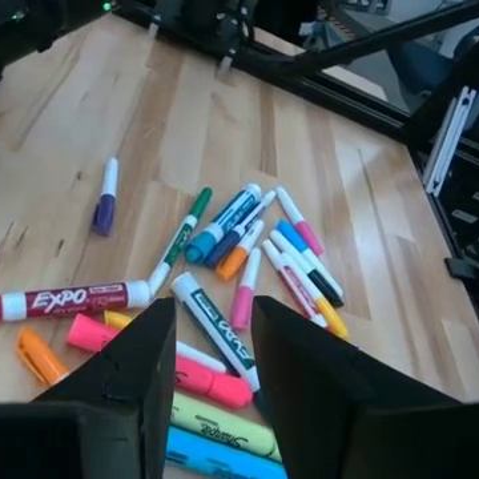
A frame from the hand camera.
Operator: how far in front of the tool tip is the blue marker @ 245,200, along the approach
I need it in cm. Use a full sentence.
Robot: The approach depth from the fingertips to the blue marker @ 245,200 is about 28.8 centimeters.
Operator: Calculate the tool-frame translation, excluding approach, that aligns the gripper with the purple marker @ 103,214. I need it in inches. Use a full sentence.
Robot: To center the purple marker @ 103,214 on the tool axis, the gripper moves 2.7 inches left and 1.4 inches down.
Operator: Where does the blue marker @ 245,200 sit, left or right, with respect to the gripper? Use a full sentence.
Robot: To grasp the blue marker @ 245,200, the jaws have to slide right.
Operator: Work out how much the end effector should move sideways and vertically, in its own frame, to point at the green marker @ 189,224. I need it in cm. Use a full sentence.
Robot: The in-plane displacement from the gripper axis to the green marker @ 189,224 amounts to 0.2 centimeters left and 5.2 centimeters down.
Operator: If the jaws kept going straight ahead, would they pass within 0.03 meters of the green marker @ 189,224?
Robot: no
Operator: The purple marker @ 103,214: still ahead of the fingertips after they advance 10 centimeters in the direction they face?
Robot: yes
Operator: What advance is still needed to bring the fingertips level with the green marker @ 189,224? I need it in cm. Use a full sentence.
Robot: Only counting the approach direction, the green marker @ 189,224 is forward of the fingertip plane by 24.5 centimeters.
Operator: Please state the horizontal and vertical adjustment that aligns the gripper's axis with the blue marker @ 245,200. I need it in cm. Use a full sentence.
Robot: The in-plane displacement from the gripper axis to the blue marker @ 245,200 amounts to 5.0 centimeters right and 4.2 centimeters down.
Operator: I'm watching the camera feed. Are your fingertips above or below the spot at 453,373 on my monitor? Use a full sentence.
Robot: The fingertips appear above the spot at 453,373 in the frame.
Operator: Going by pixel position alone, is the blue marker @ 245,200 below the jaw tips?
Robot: No.
